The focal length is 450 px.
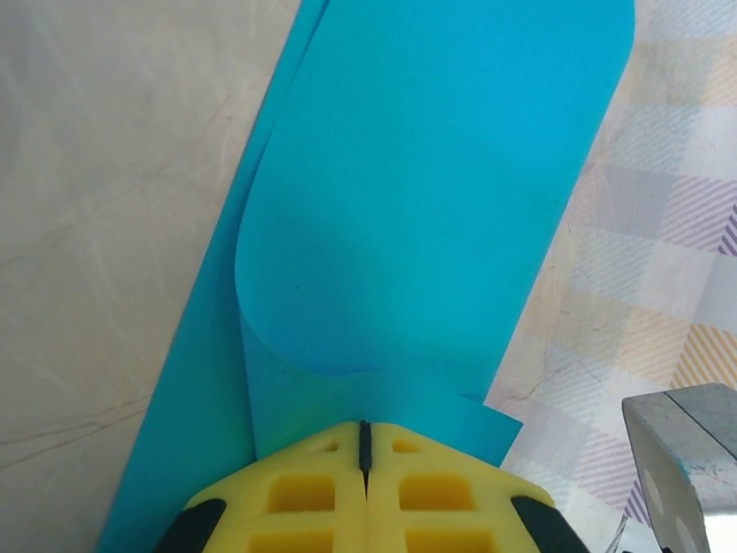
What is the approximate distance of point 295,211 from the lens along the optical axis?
0.066 m

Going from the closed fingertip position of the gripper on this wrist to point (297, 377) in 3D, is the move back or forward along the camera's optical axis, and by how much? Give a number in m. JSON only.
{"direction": "back", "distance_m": 0.017}

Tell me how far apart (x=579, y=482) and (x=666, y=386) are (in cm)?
28.7

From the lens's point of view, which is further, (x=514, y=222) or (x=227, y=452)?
(x=514, y=222)

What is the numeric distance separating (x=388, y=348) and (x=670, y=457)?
2.30 inches

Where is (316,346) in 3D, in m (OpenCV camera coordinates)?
(-0.008, 0.012, 0.077)

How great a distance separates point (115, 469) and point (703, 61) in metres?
0.285

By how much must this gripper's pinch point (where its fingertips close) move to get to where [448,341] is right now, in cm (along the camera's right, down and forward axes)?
(2.0, -2.0, 1.5)

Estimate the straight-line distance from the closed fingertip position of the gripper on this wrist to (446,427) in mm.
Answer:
35

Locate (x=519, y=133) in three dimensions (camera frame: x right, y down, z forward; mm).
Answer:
(37, -34, 105)

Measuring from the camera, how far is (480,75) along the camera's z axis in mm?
89

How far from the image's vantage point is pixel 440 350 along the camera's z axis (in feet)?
0.349

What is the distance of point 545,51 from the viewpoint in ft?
0.341

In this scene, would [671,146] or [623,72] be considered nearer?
[623,72]

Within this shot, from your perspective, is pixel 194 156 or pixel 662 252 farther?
pixel 662 252

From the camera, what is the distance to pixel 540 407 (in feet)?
0.593

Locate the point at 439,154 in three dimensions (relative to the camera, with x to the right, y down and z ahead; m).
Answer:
(0.015, -0.023, 0.086)

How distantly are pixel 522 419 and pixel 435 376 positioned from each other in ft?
0.264

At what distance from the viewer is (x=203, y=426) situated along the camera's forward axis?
0.065m

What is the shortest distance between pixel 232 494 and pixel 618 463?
418 mm

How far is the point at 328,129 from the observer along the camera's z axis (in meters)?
0.067

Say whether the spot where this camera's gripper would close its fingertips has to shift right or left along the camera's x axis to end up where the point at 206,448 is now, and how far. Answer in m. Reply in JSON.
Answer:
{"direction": "left", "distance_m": 0.024}

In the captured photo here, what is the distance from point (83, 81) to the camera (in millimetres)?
44

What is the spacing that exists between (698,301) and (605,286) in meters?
0.385

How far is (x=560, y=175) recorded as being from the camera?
0.128 metres

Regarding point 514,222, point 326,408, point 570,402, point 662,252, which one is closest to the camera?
point 326,408

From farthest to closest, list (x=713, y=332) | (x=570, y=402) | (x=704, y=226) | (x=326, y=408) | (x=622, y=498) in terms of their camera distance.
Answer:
(x=713, y=332), (x=622, y=498), (x=704, y=226), (x=570, y=402), (x=326, y=408)
